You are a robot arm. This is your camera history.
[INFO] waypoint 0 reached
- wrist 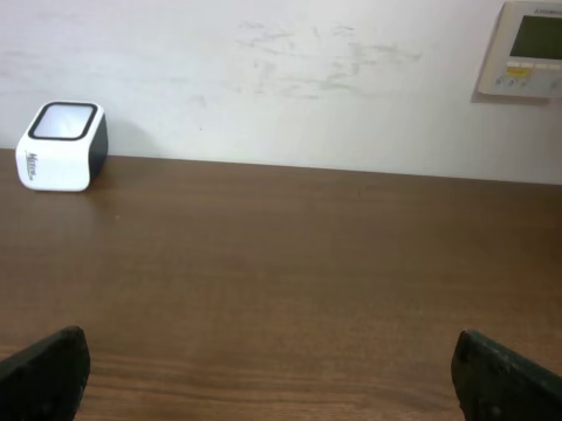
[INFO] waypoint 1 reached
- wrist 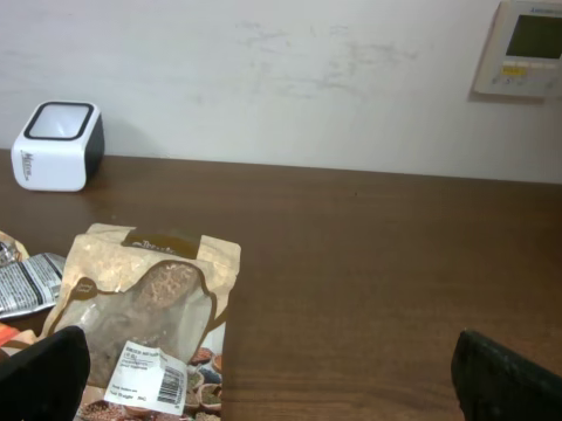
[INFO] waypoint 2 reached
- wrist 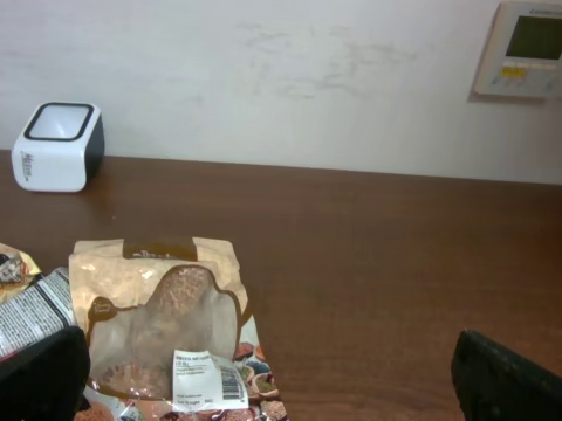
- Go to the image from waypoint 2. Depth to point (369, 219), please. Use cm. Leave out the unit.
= 50.5
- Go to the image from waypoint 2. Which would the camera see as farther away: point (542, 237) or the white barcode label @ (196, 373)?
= point (542, 237)
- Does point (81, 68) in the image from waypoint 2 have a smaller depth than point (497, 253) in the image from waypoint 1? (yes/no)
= No
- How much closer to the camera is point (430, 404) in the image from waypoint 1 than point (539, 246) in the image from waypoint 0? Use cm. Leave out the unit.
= 20.8
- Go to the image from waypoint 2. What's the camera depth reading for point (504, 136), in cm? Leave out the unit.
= 63.7
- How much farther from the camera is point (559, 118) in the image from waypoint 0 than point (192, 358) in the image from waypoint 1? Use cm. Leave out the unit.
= 34.3
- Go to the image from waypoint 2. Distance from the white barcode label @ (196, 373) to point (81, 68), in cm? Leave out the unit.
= 50.0
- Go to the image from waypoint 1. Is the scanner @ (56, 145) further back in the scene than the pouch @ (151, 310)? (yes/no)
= Yes
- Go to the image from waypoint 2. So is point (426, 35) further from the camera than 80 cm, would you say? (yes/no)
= No
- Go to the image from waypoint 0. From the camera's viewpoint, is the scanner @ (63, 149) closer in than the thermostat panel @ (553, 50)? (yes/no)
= Yes
